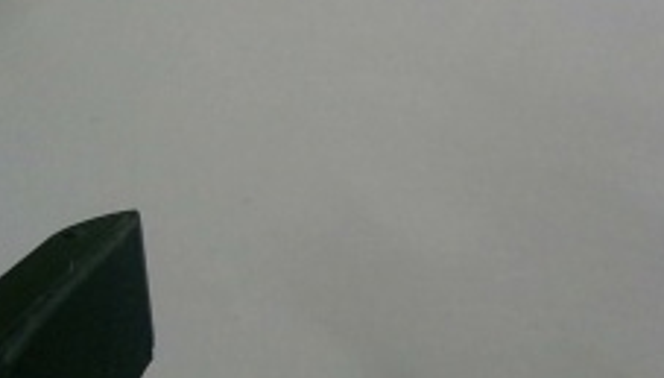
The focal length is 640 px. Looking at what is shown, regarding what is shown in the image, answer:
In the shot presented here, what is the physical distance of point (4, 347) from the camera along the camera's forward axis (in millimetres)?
63

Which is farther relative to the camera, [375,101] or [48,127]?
[48,127]

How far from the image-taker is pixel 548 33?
25.0 cm

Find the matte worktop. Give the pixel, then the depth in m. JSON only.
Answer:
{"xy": [431, 127], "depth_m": 0.237}

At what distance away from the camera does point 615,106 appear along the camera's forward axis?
224mm

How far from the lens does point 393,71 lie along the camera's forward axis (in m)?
0.257

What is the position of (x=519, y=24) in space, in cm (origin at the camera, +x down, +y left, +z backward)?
(-6.6, -7.6, -25.6)

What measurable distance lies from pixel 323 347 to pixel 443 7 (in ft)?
0.507

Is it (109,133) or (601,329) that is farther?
(109,133)

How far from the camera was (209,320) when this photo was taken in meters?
0.212

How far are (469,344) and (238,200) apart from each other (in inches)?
3.92

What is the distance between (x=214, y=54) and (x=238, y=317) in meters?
0.127

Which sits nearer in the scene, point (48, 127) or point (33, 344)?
point (33, 344)

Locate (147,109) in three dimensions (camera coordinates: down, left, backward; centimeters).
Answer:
(-3.3, 7.7, -27.4)

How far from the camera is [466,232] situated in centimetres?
21.0

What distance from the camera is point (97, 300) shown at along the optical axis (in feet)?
0.263

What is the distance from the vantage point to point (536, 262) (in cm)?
19.8

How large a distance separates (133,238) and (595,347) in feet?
0.468
